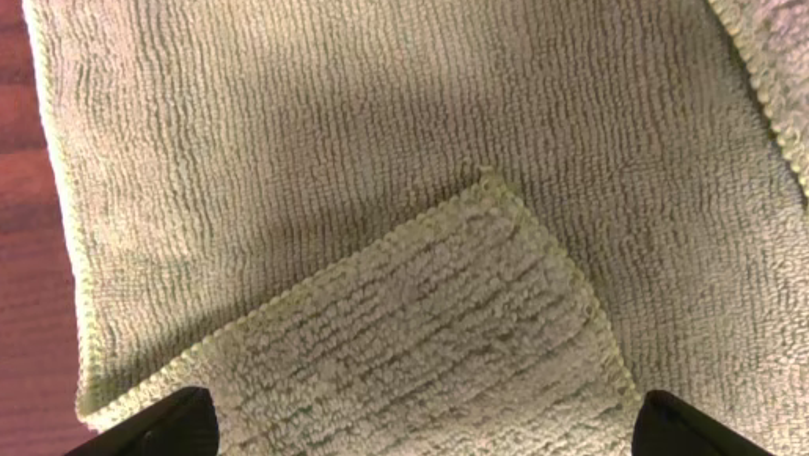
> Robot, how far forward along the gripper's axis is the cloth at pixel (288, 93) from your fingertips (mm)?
The cloth at pixel (288, 93) is 50 millimeters ahead.
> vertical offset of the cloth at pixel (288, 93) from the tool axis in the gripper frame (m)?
Shift 0.050 meters up.
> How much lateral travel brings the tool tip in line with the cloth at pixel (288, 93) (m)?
Best guess: 0.030 meters left.
